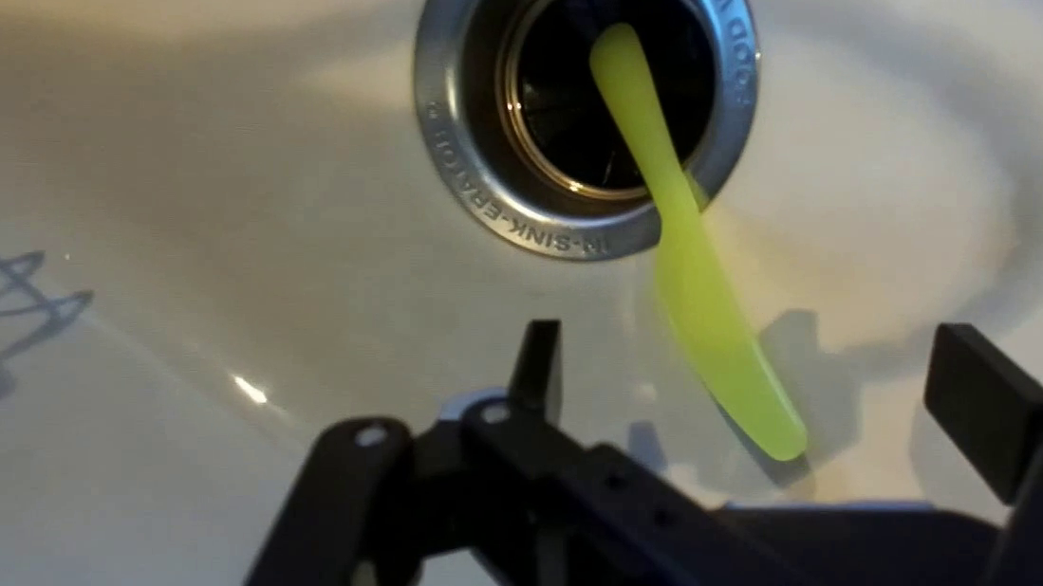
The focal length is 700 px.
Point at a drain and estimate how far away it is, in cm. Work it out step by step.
Location: (446, 95)
Opposite edges: (414, 98), (756, 98)
Apparent span = 756 - 414 = 342 px
Actual span ≈ 11.3 cm
Distance from the camera = focal length * actual span / apparent span = 700 * 11.3 / 342 = 23.1 cm
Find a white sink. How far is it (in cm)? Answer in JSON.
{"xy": [286, 247], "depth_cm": 25.5}
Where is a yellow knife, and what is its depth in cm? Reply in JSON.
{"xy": [712, 322], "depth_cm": 19.8}
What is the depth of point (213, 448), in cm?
24.4
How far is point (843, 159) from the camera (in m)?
0.204
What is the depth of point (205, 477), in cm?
23.5
